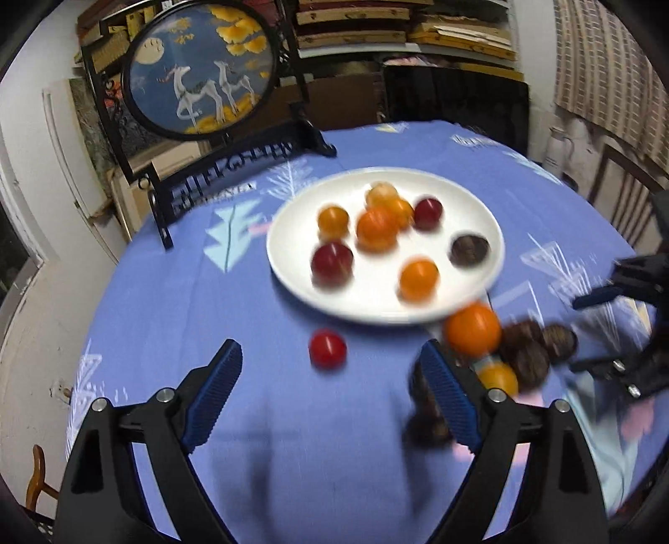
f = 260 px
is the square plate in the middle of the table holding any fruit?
The plate is round rather than square, and yes, it has fruit on it.
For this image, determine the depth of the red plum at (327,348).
18.2 cm, roughly.
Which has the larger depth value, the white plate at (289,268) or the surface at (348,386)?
The more distant is the white plate at (289,268).
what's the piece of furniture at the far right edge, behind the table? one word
chair
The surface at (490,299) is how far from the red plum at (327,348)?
Estimated: 16.1 cm.
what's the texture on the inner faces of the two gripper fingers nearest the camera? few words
blue with fine ridges
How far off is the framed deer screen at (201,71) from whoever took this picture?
Around 30.0 cm.
